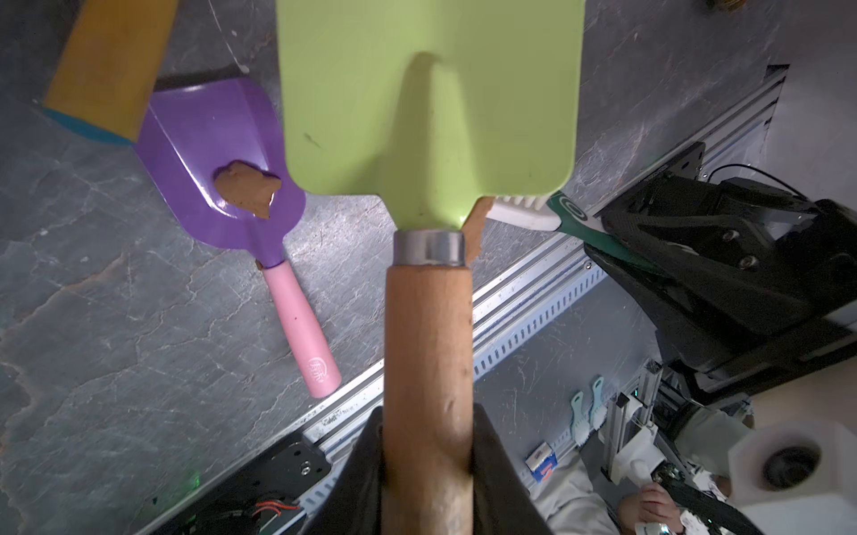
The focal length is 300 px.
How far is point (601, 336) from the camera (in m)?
0.515
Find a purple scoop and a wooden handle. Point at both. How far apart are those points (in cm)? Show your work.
Purple scoop: at (210, 125), depth: about 16.0 cm
Wooden handle: at (426, 504), depth: about 5.9 cm
Difference in the image plane: about 16.1 cm
Depth difference = 16.0 - 5.9 = 10.1 cm
Distance = sqrt(difference in the image plane^2 + depth difference^2) = sqrt(16.1^2 + 10.1^2) = 19.0 cm
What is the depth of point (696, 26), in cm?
32.5
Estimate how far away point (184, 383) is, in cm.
21.5
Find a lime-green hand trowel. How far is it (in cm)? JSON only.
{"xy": [430, 92], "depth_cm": 6.8}
